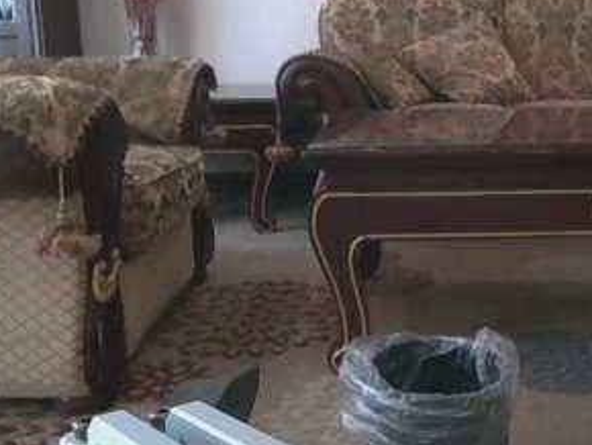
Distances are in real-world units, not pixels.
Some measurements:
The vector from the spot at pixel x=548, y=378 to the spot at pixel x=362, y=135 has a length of 69 centimeters.
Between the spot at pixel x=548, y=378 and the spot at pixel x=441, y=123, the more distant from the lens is the spot at pixel x=441, y=123.
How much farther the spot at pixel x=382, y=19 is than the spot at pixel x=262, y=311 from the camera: 109 centimeters.
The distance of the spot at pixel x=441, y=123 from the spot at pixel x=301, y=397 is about 80 centimeters.
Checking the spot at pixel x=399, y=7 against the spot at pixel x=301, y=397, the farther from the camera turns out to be the spot at pixel x=399, y=7.
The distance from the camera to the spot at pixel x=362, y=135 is 186 centimeters.
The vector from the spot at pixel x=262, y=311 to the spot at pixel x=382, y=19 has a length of 161 centimeters.
